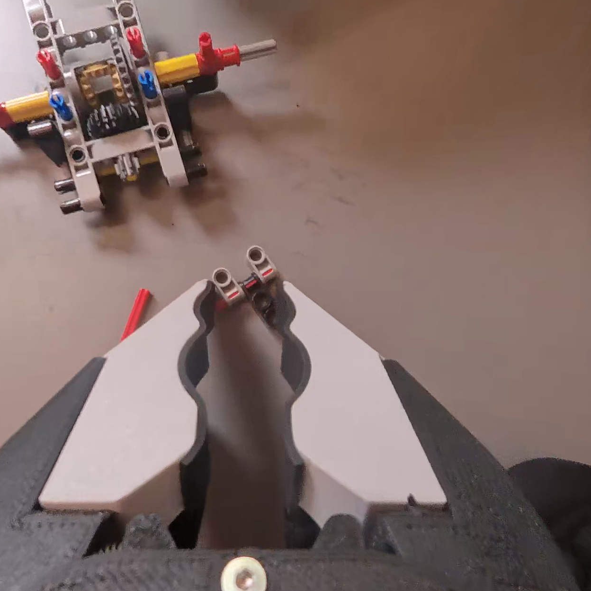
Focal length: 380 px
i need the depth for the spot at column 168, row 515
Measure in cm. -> Approx. 6.6 cm.
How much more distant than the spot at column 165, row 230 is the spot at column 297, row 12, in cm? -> Approx. 2.8 cm.
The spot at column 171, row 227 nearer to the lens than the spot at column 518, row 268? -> Yes.
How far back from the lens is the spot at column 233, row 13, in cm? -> Approx. 17.5 cm.
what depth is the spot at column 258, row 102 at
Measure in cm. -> Approx. 17.1 cm.
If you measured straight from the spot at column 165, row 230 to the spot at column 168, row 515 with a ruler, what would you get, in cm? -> Approx. 11.5 cm.
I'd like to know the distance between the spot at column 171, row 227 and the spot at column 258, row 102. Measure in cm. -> Approx. 6.7 cm.
